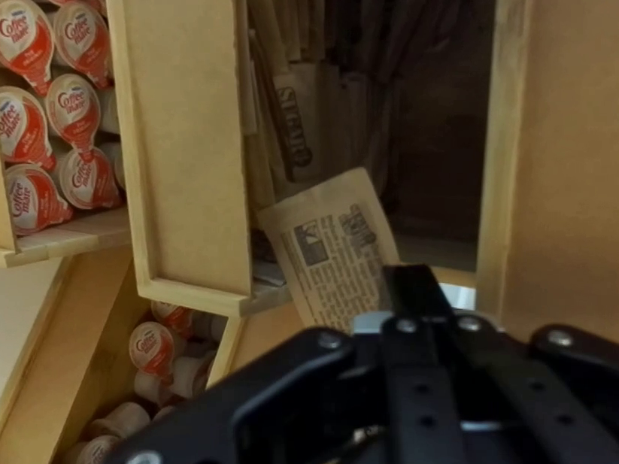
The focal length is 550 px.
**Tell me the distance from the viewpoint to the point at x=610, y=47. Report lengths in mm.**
roughly 129 mm

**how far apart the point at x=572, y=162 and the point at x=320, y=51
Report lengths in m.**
roughly 0.124 m

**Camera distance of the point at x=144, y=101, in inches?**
roughly 7.7 in

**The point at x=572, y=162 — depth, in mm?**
roughly 138 mm

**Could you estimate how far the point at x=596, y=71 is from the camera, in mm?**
roughly 131 mm

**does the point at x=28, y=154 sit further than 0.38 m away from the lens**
no

